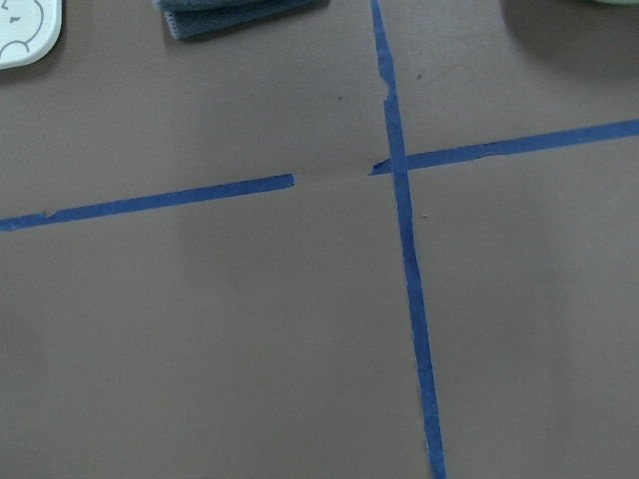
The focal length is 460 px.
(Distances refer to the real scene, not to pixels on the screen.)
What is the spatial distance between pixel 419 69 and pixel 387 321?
17.1cm

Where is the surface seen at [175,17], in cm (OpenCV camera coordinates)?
(-10.5, -15.9, 33.2)

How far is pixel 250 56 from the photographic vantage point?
33.5 centimetres

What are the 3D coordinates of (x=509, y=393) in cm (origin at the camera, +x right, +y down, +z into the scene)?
(11.6, 9.6, 28.4)

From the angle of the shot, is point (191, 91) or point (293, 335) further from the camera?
point (191, 91)

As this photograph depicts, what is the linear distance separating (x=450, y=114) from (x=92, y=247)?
273mm

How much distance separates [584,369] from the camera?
0.912ft

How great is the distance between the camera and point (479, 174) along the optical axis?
0.982 ft

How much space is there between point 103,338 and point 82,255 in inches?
2.50

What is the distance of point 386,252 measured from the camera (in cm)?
30.5

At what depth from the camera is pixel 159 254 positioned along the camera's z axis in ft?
1.089

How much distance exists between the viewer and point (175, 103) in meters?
0.341

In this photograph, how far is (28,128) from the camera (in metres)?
0.361

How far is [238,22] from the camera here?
1.094ft

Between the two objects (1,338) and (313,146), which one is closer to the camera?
(313,146)

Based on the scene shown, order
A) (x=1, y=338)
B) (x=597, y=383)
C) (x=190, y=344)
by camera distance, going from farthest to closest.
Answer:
(x=1, y=338), (x=190, y=344), (x=597, y=383)

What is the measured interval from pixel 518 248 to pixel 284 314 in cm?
15.8

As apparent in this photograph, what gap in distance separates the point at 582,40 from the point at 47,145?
389mm

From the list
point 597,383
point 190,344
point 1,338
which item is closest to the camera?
point 597,383

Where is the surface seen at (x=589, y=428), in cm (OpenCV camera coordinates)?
(16.0, 11.4, 27.4)

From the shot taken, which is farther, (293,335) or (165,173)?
(165,173)

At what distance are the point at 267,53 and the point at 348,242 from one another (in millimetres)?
150

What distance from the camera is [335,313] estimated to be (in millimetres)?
306
